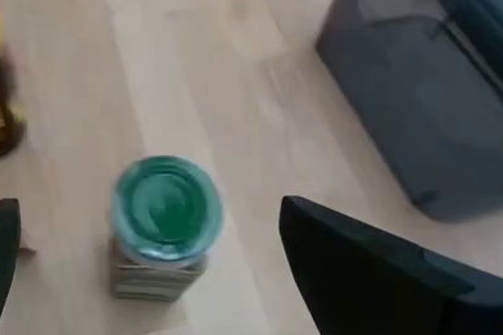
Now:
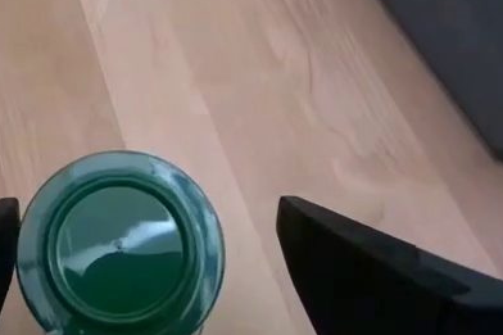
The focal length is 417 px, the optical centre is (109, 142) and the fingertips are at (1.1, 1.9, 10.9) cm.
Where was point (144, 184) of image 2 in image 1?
[183, 174]
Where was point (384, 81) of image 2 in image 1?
[339, 144]
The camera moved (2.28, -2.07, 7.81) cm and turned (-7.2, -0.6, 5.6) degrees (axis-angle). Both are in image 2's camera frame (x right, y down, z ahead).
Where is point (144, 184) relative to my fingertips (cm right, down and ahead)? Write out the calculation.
Match in image 1: (183, 174)
Lens distortion: small
With the camera's turn undone = (183, 174) rotated by (7.2, 0.6, -5.6) degrees = (188, 114)
Shift in y = 114 - 184 = -70 px
Pixels from centre = 114 - 142 = -28 px
Depth = (focal length * move down - pixels from centre * move ahead) / shift = (417 * (-2.07) - (-28) * 7.81) / (-70) = (-863.19 - (-218.68)) / (-70) = -644.51 / (-70) = 9.2 cm
Right of the camera = (x - centre x) * depth / focal length = (144 - 109) * 9.2 / 417 = 0.8 cm
Down from the camera = (y - centre y) * depth / focal length = (184 - 142) * 9.2 / 417 = 0.9 cm
Offset = (right, down, depth) - fingertips = (0.8, 0.9, 9.2) - (1.1, 1.9, 10.9) = (-0.3, -1.0, -1.7) cm
Between the fingers? maybe
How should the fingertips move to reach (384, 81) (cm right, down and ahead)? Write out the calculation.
Match in image 1: (339, 144)
Lens distortion: small
With the camera's turn undone = (339, 144) rotated by (7.2, 0.6, -5.6) degrees = (344, 68)
Shift in x = 344 - 384 = -40 px
Pixels from centre = 344 - 109 = 235 px
Depth = (focal length * move right - pixels from centre * move ahead) / shift = (417 * 2.28 - 235 * 7.81) / (-40) = (950.76 - 1835.35) / (-40) = -884.59 / (-40) = 22.1 cm
Right of the camera ≈ 14.7 cm
Down from the camera ≈ -3.3 cm
Offset = (right, down, depth) - fingertips = (14.7, -3.3, 22.1) - (1.1, 1.9, 10.9) = (13.6, -5.2, 11.2) cm
Between the fingers? no
